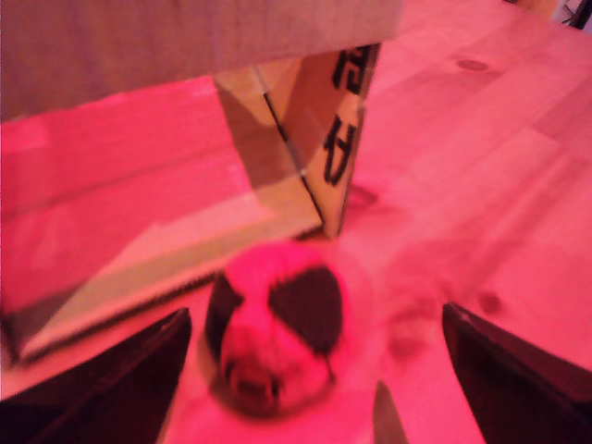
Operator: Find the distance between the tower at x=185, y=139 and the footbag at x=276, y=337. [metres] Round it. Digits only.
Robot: 0.11
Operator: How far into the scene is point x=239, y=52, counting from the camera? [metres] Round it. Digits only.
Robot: 0.12
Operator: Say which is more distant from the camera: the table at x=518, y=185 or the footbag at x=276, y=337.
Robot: table
